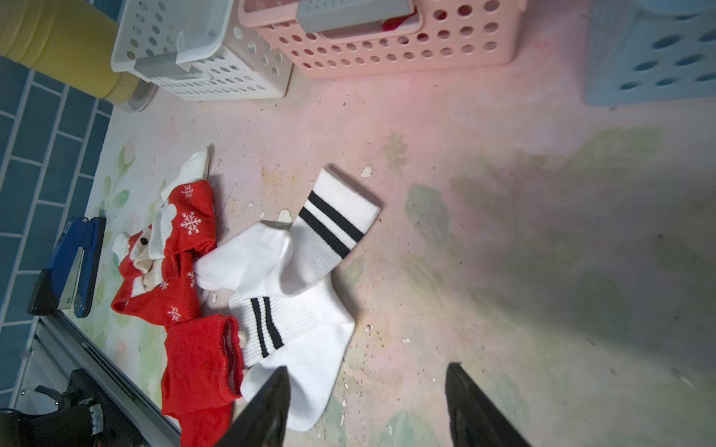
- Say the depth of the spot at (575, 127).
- About 6.7 inches.
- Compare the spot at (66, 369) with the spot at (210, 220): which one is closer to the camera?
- The spot at (210, 220).
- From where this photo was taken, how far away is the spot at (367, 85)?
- About 9.7 inches.
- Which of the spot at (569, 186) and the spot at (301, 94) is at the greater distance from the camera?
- The spot at (301, 94).
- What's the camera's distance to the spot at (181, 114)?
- About 15.1 inches.
